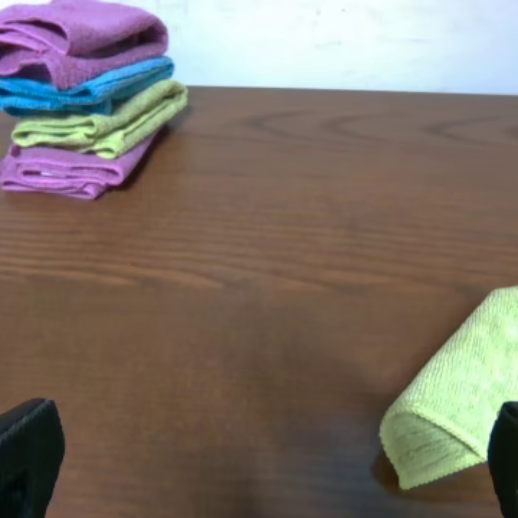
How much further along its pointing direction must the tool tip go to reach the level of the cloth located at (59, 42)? 33.0 centimetres
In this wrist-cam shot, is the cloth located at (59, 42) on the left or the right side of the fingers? Left
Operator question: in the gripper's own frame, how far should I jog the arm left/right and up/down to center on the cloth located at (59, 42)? 16.7 centimetres to the left / 6.5 centimetres up
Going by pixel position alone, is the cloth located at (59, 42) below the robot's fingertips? No
